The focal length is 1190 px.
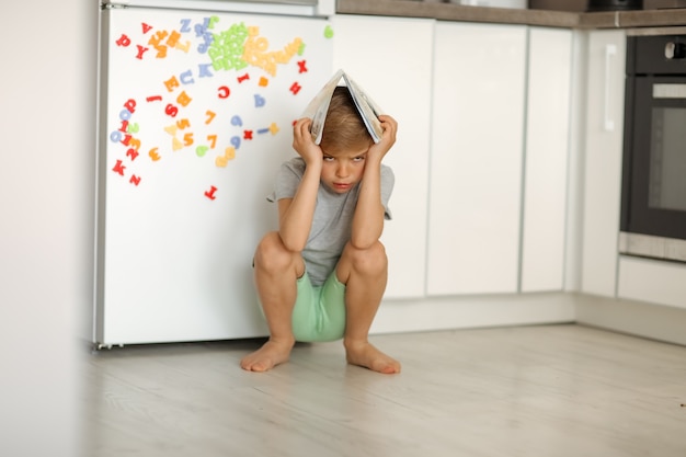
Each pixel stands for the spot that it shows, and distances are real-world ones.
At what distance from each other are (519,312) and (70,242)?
6.79 ft

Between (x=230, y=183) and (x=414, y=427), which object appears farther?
(x=230, y=183)

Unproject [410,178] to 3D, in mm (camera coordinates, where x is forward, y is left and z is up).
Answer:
(3119, -176, 132)

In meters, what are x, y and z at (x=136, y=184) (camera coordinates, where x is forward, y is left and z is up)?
(2.78, 0.48, 0.10)

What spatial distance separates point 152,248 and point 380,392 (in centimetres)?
68

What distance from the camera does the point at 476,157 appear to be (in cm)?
322

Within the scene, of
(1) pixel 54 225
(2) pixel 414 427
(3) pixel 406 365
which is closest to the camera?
(2) pixel 414 427

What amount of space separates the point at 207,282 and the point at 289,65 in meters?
0.56

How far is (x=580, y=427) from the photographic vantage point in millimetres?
2246

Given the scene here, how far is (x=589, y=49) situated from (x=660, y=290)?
2.33 feet

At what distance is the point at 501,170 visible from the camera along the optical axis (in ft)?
10.7

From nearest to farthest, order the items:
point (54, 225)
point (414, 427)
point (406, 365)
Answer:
1. point (414, 427)
2. point (406, 365)
3. point (54, 225)

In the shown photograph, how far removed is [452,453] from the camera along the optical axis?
2035 millimetres

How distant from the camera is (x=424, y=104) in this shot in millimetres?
3123

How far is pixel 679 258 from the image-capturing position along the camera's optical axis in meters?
3.07

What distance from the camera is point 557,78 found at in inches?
130

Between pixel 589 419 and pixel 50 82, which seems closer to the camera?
pixel 589 419

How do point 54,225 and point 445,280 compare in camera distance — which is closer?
point 445,280

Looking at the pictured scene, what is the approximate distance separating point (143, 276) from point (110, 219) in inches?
6.1

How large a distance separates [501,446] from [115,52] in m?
1.29

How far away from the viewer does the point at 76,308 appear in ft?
10.9

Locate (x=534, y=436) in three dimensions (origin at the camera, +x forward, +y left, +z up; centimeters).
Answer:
(217, -35, -38)

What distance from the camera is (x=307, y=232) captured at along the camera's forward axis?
104 inches
